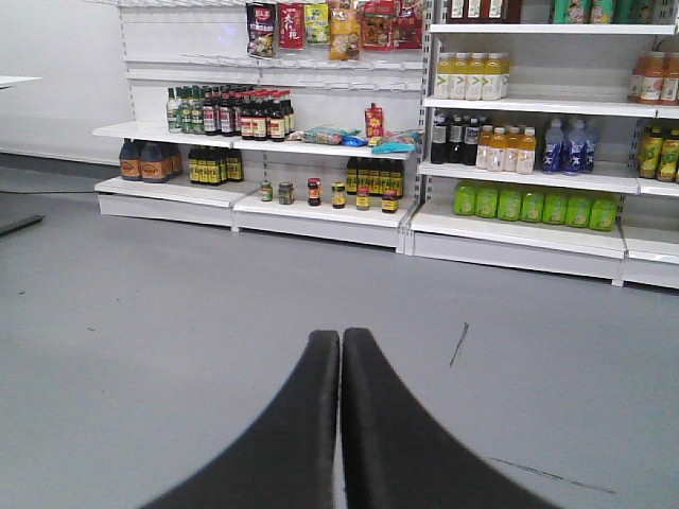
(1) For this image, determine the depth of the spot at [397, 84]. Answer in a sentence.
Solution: In camera coordinates, the spot at [397, 84] has a depth of 2.558 m.
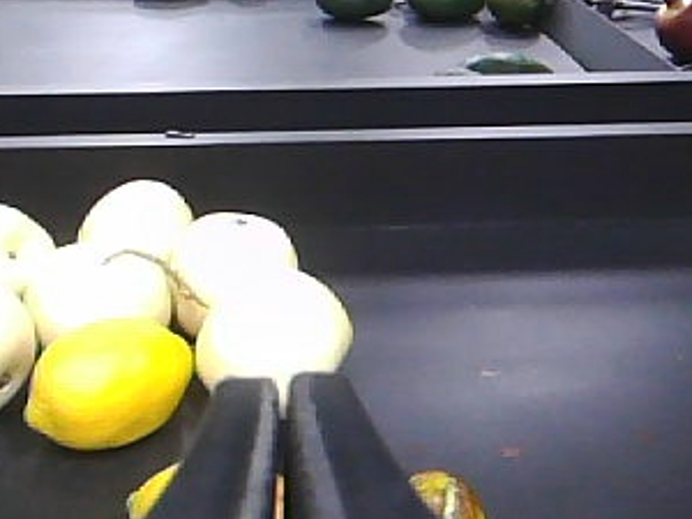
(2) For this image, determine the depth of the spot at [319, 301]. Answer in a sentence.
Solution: In camera coordinates, the spot at [319, 301] has a depth of 0.614 m.
